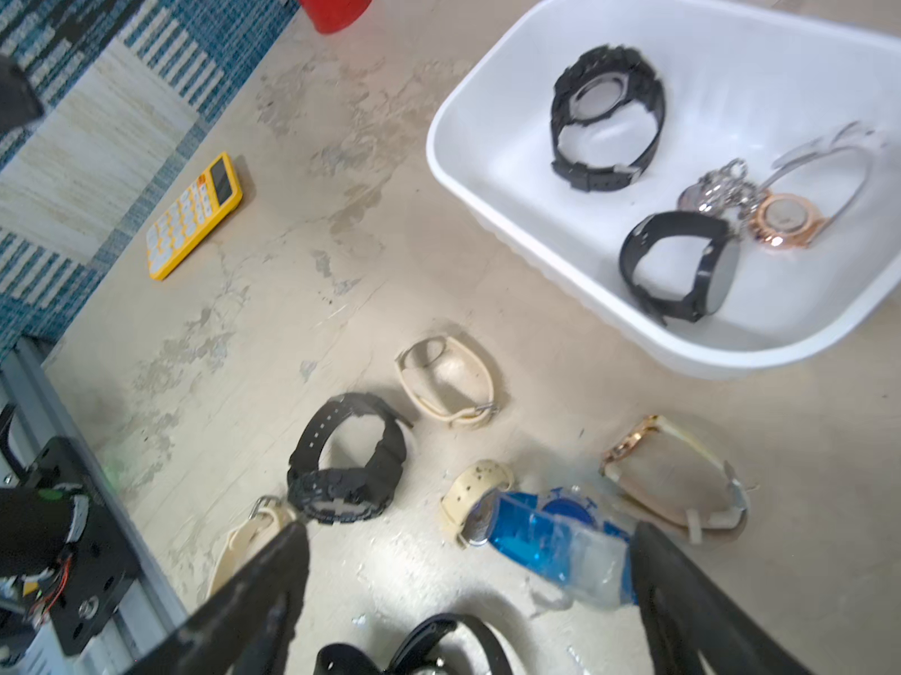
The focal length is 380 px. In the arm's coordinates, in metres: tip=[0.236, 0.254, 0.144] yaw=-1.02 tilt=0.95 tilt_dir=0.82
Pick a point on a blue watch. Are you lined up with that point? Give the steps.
Blue watch: at (557, 532)
Where the gripper would land, going straight down: (525, 542)
Gap right in the image ~ 0.013 m
Gap up in the image ~ 0.004 m
Image right, in the arm's axes = (cos(yaw), sin(yaw)) = (cos(-1.02), sin(-1.02)) = (0.523, -0.852)
Image up, in the arm's axes = (-sin(yaw), cos(yaw)) = (0.852, 0.523)
Move = gap right * image right + gap up * image up = 0.013 * (0.523, -0.852) + 0.004 * (0.852, 0.523) = (0.010, -0.009) m
Target = tip + move = (0.236, 0.254) + (0.010, -0.009) = (0.246, 0.245) m
Length of the move = sqrt(0.010**2 + (-0.009)**2) = 0.013 m
Lined up (within 0.02 m)? 0.013 < 0.02, so yes
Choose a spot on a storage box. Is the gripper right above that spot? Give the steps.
Storage box: at (785, 350)
Where the gripper would land, going straight down: (525, 542)
Gap right in the image ~ 0.101 m
Gap up in the image ~ 0.062 m
Image right, in the arm's axes = (cos(yaw), sin(yaw)) = (cos(-1.02), sin(-1.02)) = (0.523, -0.852)
Image up, in the arm's axes = (-sin(yaw), cos(yaw)) = (0.852, 0.523)
Move = gap right * image right + gap up * image up = 0.101 * (0.523, -0.852) + 0.062 * (0.852, 0.523) = (0.106, -0.054) m
Target = tip + move = (0.236, 0.254) + (0.106, -0.054) = (0.342, 0.200) m
Length of the move = sqrt(0.106**2 + (-0.054)**2) = 0.119 m
Lined up (within 0.02 m)? 0.119 >= 0.02, so no
